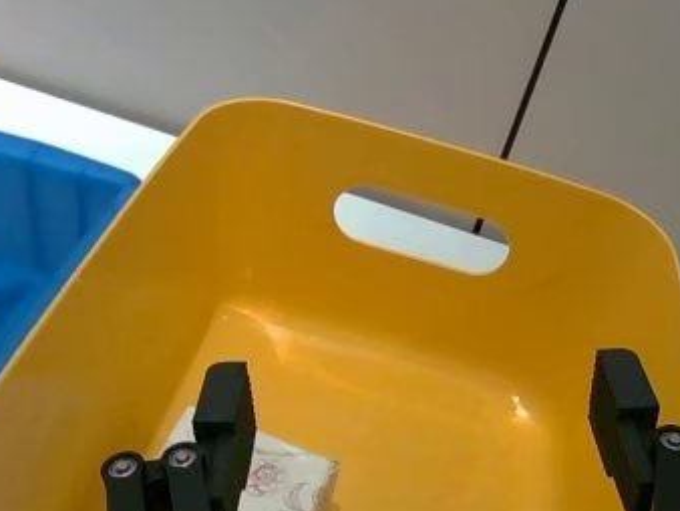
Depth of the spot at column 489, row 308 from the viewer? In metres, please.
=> The spot at column 489, row 308 sits about 0.349 m away.
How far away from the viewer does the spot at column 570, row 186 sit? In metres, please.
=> About 0.292 m.
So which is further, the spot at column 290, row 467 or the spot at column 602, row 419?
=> The spot at column 290, row 467 sits farther back.
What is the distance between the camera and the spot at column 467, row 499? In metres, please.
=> The spot at column 467, row 499 sits about 0.333 m away.
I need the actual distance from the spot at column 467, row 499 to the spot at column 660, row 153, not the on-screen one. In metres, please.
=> About 0.209 m apart.
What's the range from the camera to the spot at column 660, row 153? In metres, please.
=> It's 0.407 m away.
